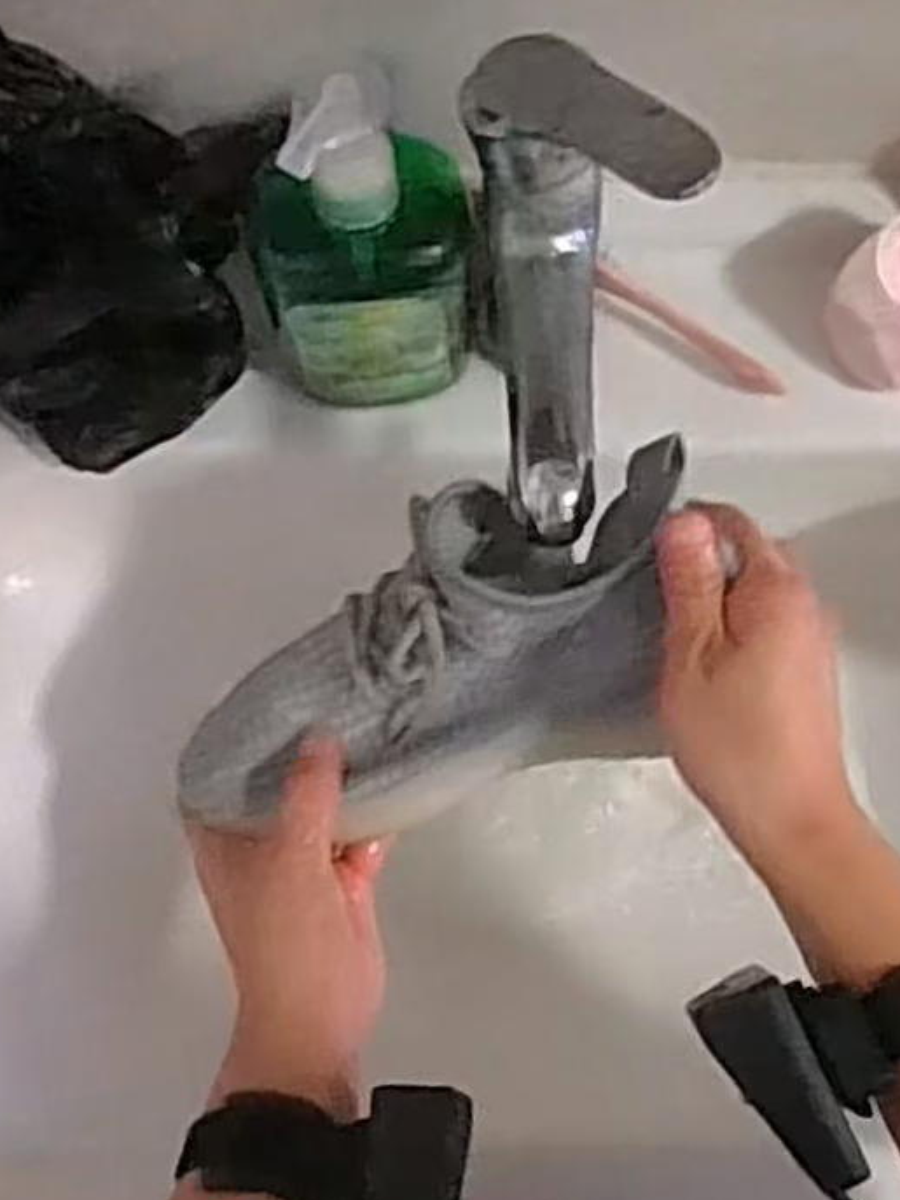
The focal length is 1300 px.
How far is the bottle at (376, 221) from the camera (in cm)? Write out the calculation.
Edges: (361, 76), (361, 410)
Actual size ≈ 12.5 cm
Size in the image = 410 − 76 = 334 px
Distance from the camera = focal length × actual size ÷ size in the image = 1300 × 12.5 ÷ 334 = 48.7 cm
